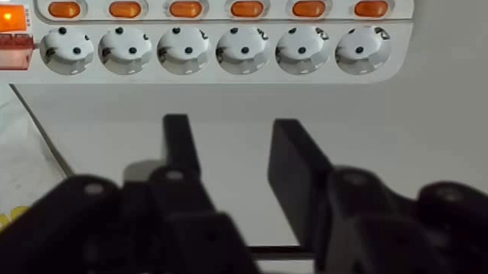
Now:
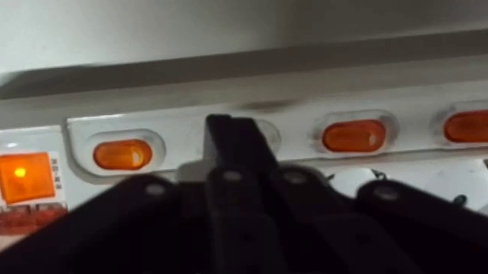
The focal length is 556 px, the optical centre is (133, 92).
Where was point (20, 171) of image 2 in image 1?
[7, 14]
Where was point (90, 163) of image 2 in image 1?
[46, 13]
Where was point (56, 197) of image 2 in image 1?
[26, 30]
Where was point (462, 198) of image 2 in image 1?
[246, 49]
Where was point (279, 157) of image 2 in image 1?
[147, 18]
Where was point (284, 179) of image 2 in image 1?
on the gripper
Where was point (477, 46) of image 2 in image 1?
out of view
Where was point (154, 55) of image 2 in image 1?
out of view
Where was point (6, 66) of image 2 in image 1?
out of view
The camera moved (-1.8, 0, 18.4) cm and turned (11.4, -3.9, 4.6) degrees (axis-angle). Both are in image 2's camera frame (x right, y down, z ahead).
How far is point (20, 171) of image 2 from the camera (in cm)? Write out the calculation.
Same point in image 1: (7, 14)
Lens distortion: small
Without the rotation = (7, 14) rotated by (-11.4, 3.9, -4.6) degrees = (46, 134)
Disparity in y = 134 - 171 = -37 px
Pixels from centre = 134 - 92 = 42 px
Depth = (focal length * move down - pixels from centre * move ahead) / disparity = (556 * 0 - 42 * 18.4) / (-37) = (0 - 772.8) / (-37) = -772.8 / (-37) = 20.9 cm
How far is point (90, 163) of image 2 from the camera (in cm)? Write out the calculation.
Same point in image 1: (46, 13)
Lens distortion: small
Without the rotation = (46, 13) rotated by (-11.4, 3.9, -4.6) degrees = (83, 130)
Disparity in y = 130 - 163 = -33 px
Pixels from centre = 130 - 92 = 38 px
Depth = (focal length * move down - pixels from centre * move ahead) / disparity = (556 * 0 - 38 * 18.4) / (-33) = (0 - 699.2) / (-33) = -699.2 / (-33) = 21.2 cm
